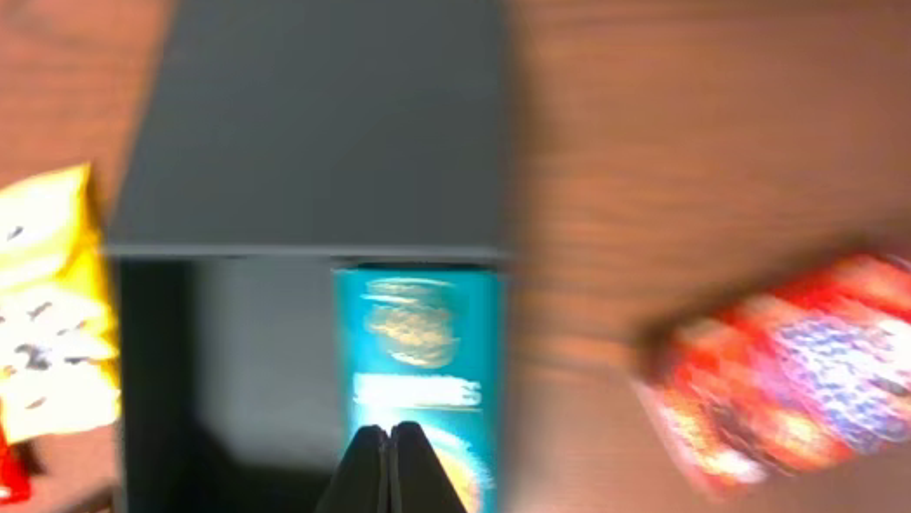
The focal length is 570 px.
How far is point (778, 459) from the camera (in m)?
0.267
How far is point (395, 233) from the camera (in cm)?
25.7
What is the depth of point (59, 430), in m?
0.370
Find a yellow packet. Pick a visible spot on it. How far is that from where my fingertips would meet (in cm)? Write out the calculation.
Where the fingertips would meet: pixel (379, 465), depth ≈ 9.5 cm
Yellow packet: pixel (25, 263), depth ≈ 36.0 cm
Forward = object depth - fingertip depth = 36.0 - 9.5 = 26.5 cm
Right of the fingertips ≈ -22.8 cm
Down from the fingertips ≈ -3.1 cm
Distance = √(forward² + right² + down²) = √(26.5² + (-22.8)² + (-3.1)²) = 35.1 cm
